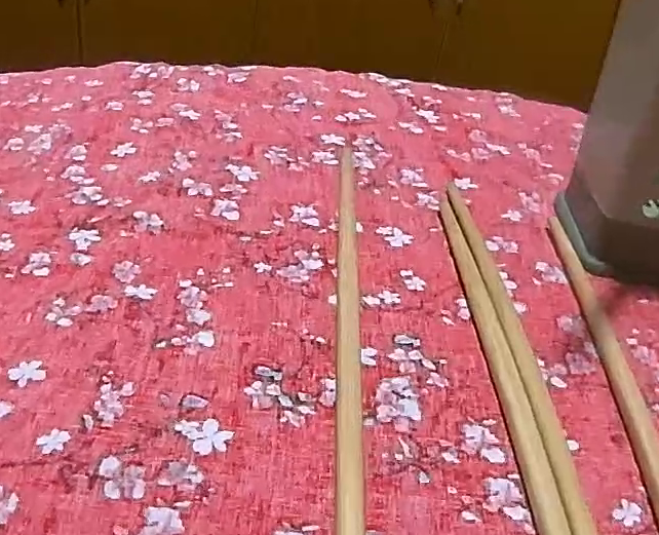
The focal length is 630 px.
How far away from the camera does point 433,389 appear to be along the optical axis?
0.547 feet

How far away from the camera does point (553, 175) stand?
28.1 cm

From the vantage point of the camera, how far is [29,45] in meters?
1.248

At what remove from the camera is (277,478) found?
14.0 centimetres

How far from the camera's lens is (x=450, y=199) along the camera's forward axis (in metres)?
0.248

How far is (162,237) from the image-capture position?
0.214 metres

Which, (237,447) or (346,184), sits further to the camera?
(346,184)

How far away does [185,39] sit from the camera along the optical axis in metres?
1.275

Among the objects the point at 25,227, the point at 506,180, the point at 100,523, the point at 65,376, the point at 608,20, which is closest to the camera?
the point at 100,523

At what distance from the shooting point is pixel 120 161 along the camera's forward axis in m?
0.257

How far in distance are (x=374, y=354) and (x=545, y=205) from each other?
0.124 m

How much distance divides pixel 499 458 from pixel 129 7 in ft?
4.326

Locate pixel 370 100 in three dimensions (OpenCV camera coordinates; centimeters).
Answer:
(2.0, -8.8, 32.3)

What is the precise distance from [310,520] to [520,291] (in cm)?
11.3

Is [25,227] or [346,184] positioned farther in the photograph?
[346,184]

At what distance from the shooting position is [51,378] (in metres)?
0.159

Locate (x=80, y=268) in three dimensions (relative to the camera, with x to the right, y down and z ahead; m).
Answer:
(-0.081, -0.003, 0.199)

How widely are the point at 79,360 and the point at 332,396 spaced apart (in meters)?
0.071

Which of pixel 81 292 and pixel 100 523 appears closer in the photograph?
pixel 100 523

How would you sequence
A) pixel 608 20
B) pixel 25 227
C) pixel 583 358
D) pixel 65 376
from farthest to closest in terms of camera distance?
pixel 608 20 > pixel 25 227 > pixel 583 358 > pixel 65 376

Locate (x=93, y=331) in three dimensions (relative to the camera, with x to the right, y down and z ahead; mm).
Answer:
(-68, 16, 175)

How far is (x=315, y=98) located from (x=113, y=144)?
0.344ft

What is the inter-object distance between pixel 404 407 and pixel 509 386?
0.031 metres
